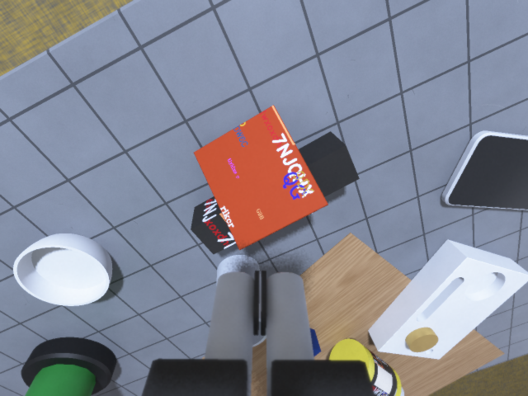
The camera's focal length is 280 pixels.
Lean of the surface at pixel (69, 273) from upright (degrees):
90
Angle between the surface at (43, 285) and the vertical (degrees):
12
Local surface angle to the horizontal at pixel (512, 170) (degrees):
0
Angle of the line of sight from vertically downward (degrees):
31
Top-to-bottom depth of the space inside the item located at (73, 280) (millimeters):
15
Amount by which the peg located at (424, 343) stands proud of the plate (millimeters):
9
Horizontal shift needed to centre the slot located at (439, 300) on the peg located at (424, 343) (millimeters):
64
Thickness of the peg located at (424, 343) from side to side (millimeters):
35
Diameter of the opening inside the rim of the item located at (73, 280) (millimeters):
67
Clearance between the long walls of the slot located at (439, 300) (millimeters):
15
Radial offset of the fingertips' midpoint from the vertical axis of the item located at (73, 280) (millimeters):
186
